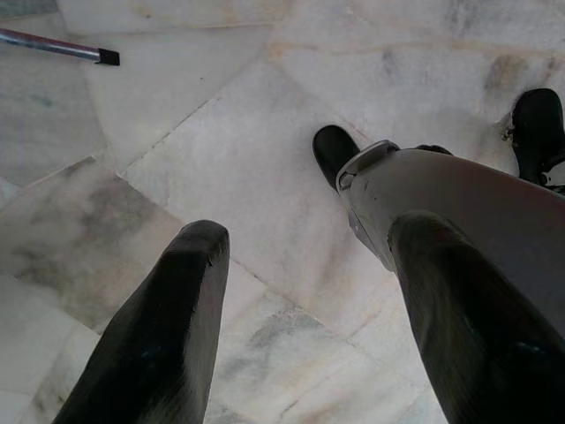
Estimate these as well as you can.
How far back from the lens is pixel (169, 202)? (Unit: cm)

around 65.0 centimetres

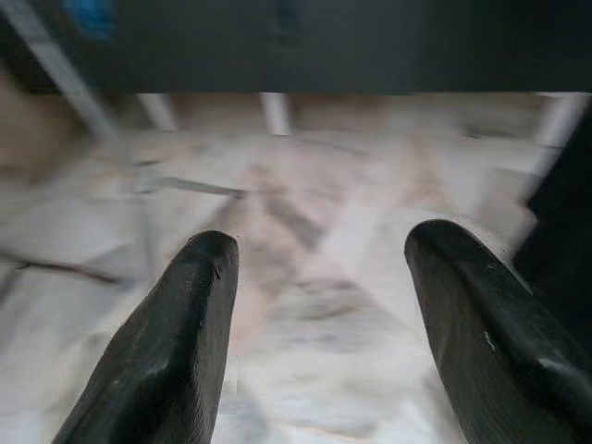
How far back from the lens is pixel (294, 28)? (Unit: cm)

around 80.9 centimetres

